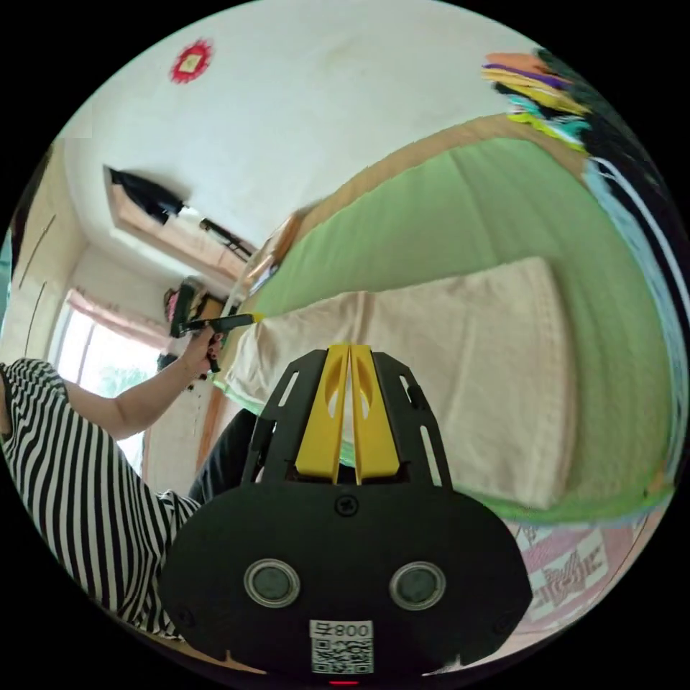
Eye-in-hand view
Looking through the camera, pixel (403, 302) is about 382 mm away.
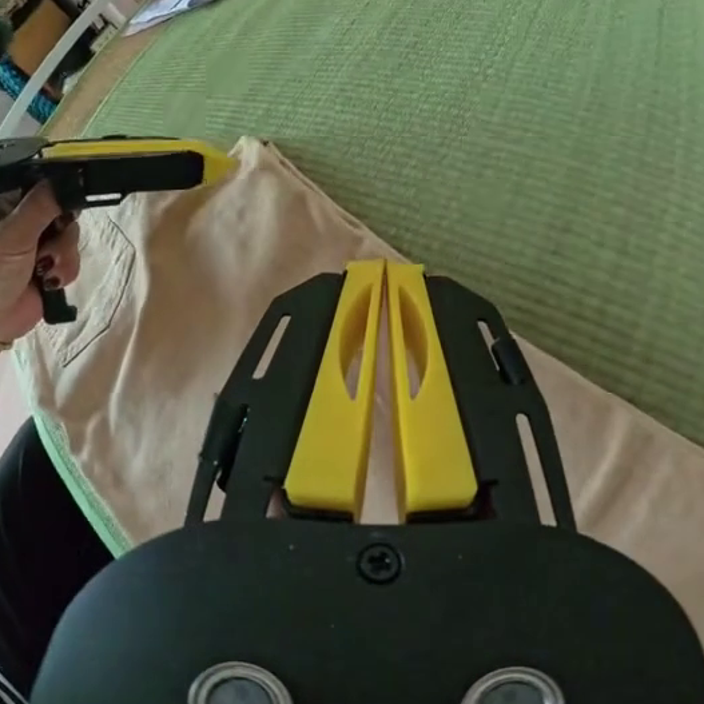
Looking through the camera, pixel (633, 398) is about 205 mm away.
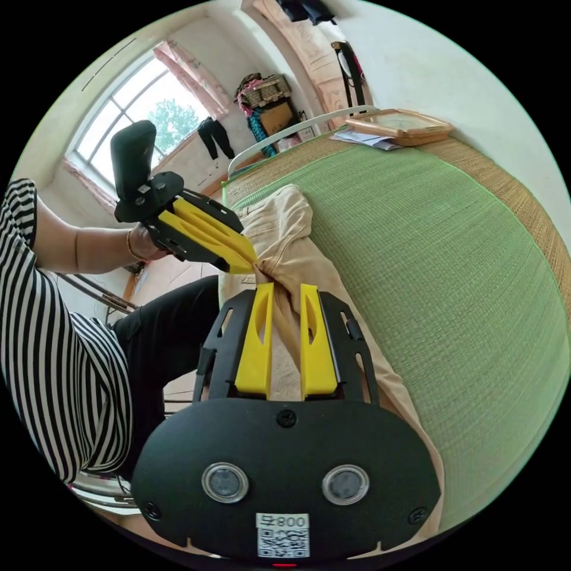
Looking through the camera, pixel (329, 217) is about 430 mm away.
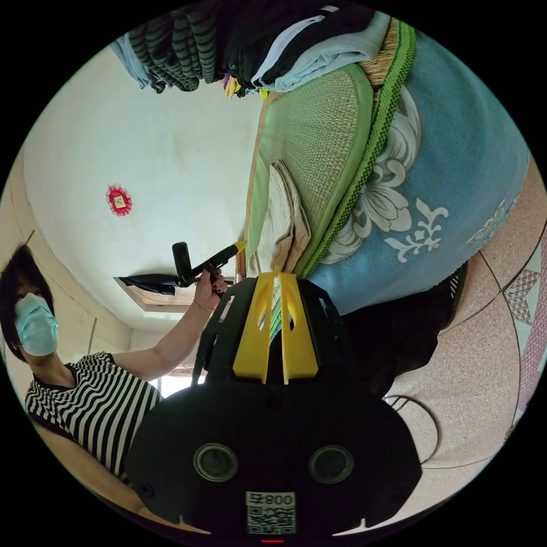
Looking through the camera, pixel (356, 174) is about 153 mm away.
